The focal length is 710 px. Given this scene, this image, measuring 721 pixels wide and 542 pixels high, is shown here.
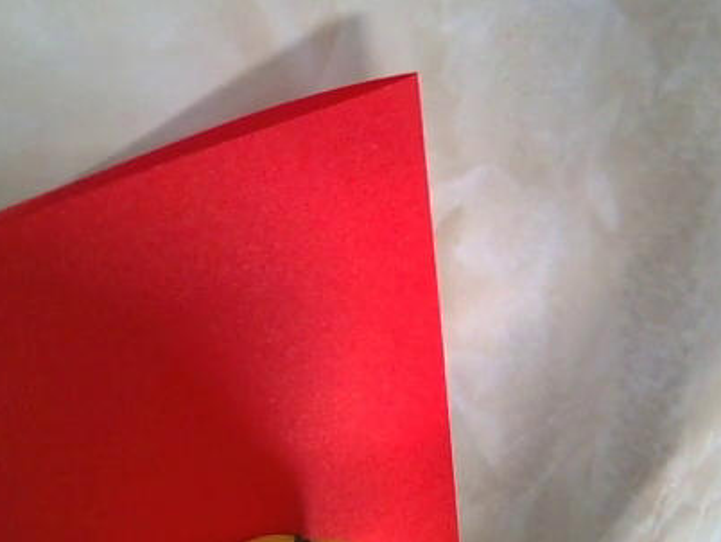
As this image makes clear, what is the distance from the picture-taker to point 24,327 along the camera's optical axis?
0.06m

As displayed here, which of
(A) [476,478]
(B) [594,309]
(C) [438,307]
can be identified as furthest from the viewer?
(B) [594,309]

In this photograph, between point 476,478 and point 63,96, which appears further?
point 476,478

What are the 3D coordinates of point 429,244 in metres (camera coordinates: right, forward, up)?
(0.009, 0.096, 0.003)

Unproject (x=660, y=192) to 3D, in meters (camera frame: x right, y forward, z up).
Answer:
(0.064, 0.158, 0.016)

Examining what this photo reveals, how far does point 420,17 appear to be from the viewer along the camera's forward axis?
9.3cm

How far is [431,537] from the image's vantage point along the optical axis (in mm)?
113

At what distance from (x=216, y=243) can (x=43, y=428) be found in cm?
2.5

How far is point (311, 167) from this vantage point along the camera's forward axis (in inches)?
3.12

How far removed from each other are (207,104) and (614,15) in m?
0.09

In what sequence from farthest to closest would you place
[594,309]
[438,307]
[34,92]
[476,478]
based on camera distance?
[594,309]
[476,478]
[438,307]
[34,92]

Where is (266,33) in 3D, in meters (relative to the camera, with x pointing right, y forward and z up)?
(-0.010, 0.076, 0.025)

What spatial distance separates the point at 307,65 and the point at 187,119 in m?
0.02

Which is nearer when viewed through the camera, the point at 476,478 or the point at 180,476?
the point at 180,476

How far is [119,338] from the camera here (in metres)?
0.07

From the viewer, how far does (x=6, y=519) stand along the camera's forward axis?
0.06 m

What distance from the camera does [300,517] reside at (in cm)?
9.0

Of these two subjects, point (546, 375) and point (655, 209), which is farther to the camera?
point (655, 209)

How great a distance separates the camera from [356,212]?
86 mm

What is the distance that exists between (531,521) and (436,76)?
0.09m

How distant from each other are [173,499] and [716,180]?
0.513ft

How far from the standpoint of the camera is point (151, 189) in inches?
2.61
